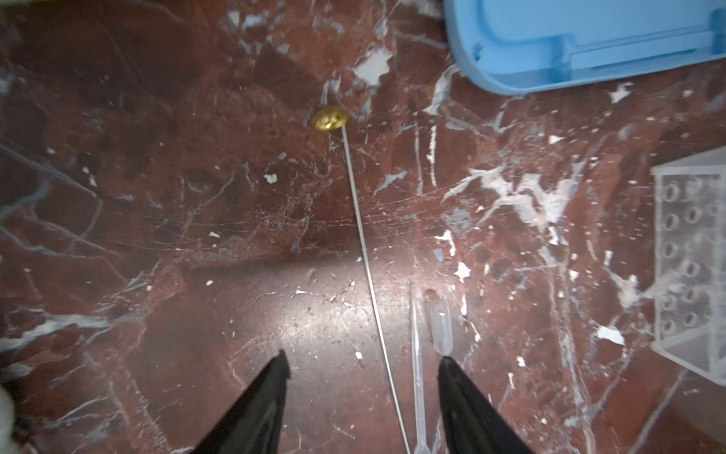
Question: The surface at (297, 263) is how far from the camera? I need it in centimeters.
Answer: About 14.9 centimeters.

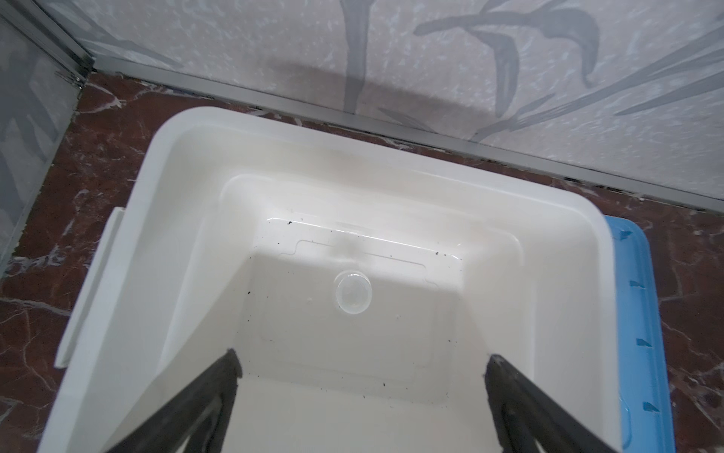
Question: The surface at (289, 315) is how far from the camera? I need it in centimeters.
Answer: About 31.0 centimeters.

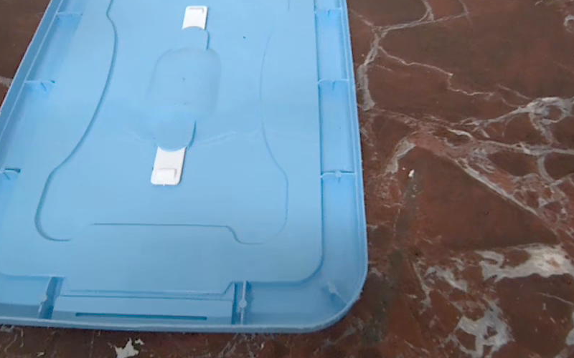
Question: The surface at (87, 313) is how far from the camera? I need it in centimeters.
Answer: About 27.0 centimeters.

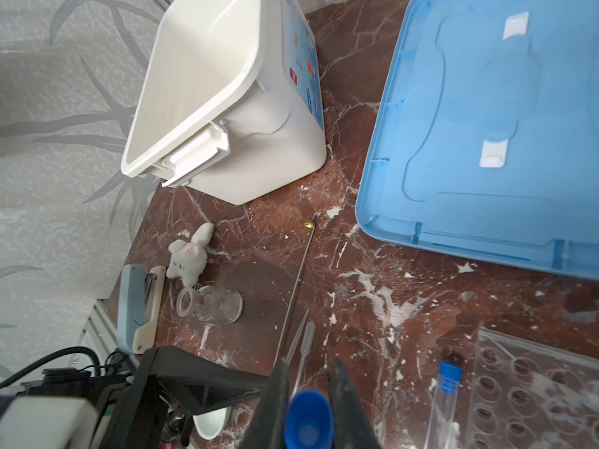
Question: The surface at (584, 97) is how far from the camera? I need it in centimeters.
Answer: About 21.0 centimeters.

